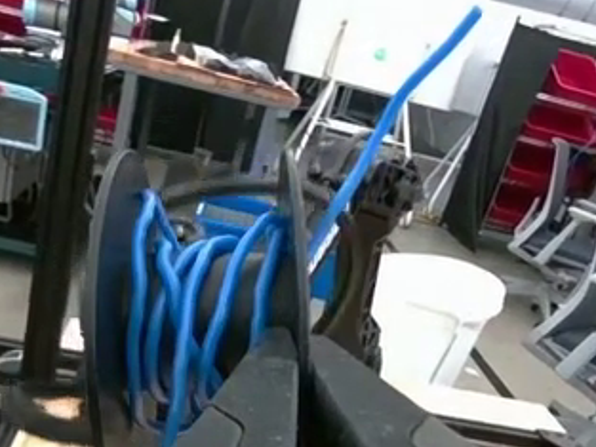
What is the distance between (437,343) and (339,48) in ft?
11.21

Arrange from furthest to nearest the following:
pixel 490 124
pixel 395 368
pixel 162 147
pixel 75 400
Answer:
pixel 490 124
pixel 162 147
pixel 395 368
pixel 75 400

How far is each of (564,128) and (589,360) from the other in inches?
116.48

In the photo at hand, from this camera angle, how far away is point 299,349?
0.09 meters

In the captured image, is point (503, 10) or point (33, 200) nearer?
point (33, 200)

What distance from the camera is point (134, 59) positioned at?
2.32m

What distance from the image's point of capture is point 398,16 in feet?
15.93

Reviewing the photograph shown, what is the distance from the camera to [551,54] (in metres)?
4.51

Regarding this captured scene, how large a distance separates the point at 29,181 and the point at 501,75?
349.3 centimetres

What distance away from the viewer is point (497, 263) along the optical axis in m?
4.21

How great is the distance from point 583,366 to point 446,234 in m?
2.81

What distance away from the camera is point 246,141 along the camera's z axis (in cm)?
315.9

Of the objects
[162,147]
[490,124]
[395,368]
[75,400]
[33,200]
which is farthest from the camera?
[490,124]

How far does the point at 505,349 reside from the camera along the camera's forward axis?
321.5cm

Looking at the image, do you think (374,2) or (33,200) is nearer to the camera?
(33,200)

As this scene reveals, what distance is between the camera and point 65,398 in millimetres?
695

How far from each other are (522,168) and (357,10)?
5.563ft

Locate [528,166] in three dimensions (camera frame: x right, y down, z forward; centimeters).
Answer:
(164.9, -40.6, 463.6)

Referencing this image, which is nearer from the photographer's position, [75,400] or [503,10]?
[75,400]

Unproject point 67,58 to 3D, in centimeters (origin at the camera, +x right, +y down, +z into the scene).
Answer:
(-22.5, -16.1, 58.9)

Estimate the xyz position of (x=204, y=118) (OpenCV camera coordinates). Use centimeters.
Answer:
(-53.2, -58.7, 346.7)

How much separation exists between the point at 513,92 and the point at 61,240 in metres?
4.46

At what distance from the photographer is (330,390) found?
0.08 metres
